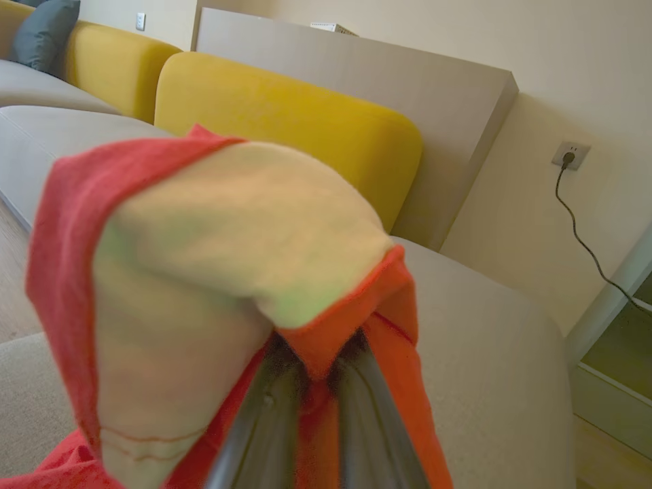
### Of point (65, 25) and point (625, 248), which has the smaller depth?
Point (625, 248).

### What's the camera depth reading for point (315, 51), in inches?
About 50.0 inches.

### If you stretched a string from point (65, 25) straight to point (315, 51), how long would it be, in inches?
About 56.6 inches.

